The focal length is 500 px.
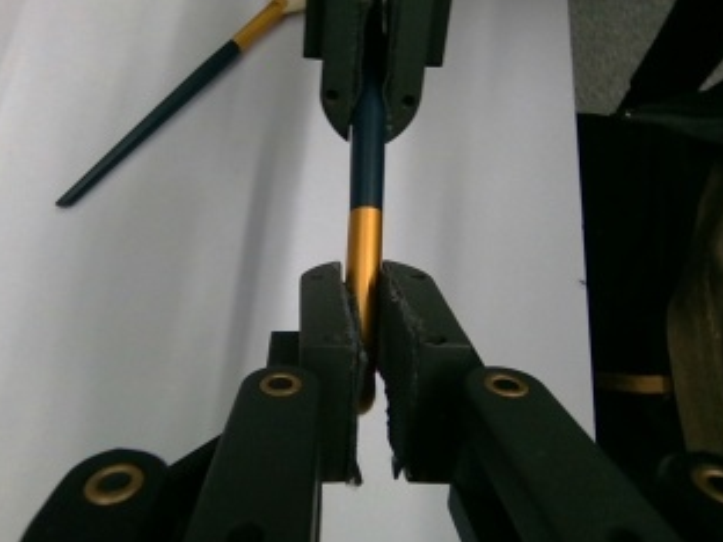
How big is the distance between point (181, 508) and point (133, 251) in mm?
168

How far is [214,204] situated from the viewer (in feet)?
0.703

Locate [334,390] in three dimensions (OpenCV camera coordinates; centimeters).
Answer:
(-0.4, 1.8, 7.8)

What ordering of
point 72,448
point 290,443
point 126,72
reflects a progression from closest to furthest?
point 290,443 → point 72,448 → point 126,72

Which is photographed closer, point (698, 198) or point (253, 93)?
point (253, 93)

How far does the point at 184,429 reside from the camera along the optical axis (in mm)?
188

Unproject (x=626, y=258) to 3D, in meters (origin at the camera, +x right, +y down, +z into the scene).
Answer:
(0.170, -0.008, 0.340)

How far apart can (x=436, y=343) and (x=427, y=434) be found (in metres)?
0.014

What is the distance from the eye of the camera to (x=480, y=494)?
72 millimetres

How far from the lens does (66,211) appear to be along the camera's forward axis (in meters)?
0.207

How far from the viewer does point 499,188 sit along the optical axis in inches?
9.08

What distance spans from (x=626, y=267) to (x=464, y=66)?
0.180 m

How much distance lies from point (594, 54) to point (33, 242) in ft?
3.698

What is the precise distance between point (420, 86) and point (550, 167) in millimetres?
131

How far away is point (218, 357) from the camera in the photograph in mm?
197

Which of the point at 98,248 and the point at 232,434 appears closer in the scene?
the point at 232,434

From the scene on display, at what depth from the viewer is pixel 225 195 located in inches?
8.51

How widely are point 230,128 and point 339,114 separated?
0.115 m

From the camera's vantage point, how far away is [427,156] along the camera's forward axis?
0.231 metres

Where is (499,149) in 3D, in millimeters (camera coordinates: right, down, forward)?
(62, -56, 236)

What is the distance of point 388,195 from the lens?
0.224 metres

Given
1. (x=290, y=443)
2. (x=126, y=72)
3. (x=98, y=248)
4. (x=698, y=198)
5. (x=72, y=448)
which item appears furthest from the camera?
(x=698, y=198)

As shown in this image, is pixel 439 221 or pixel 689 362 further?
pixel 689 362
